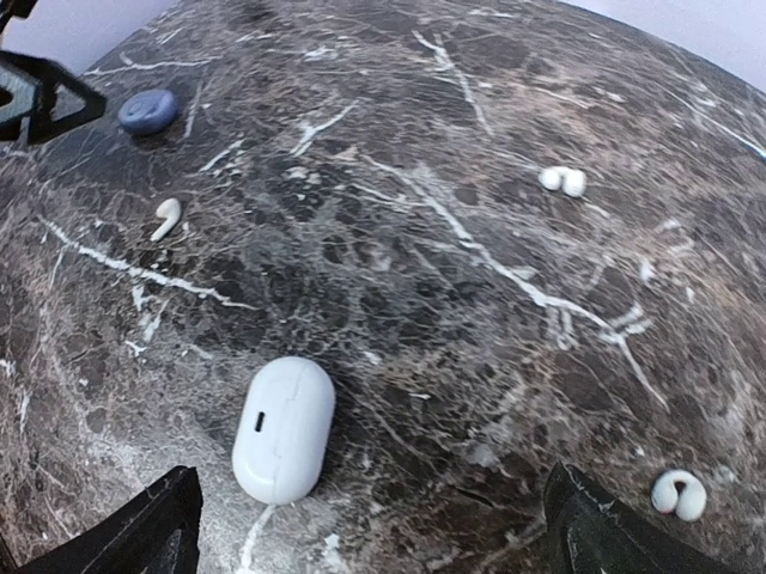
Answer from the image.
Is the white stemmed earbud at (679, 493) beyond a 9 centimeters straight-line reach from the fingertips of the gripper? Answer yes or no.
yes

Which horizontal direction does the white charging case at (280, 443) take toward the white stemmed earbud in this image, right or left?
right

